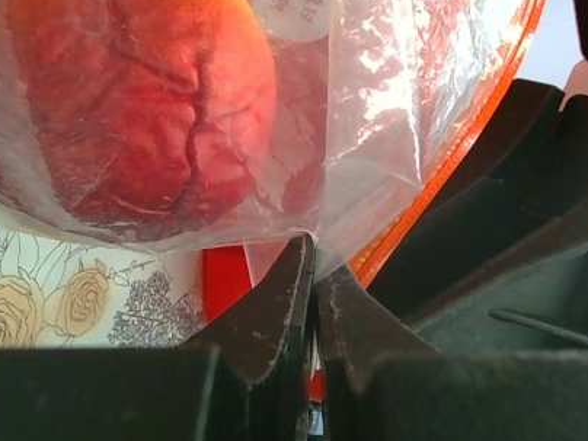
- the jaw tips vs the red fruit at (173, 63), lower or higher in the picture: Lower.
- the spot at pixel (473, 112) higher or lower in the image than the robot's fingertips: Higher.
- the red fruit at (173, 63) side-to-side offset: 3 cm left.
